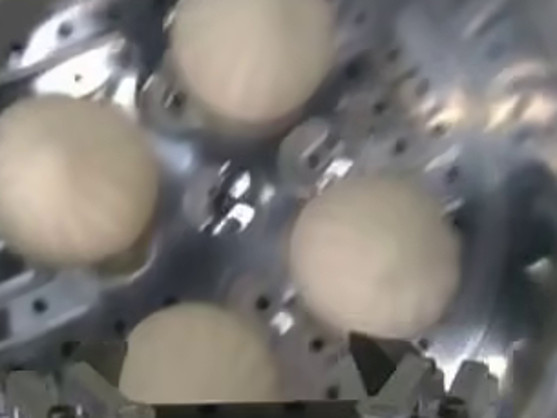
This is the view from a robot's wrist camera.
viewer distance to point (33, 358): 10.0 inches
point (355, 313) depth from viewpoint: 9.7 inches
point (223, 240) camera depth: 10.9 inches
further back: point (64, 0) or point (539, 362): point (64, 0)
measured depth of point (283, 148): 11.3 inches
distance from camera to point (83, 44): 11.1 inches
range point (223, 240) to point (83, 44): 4.6 inches
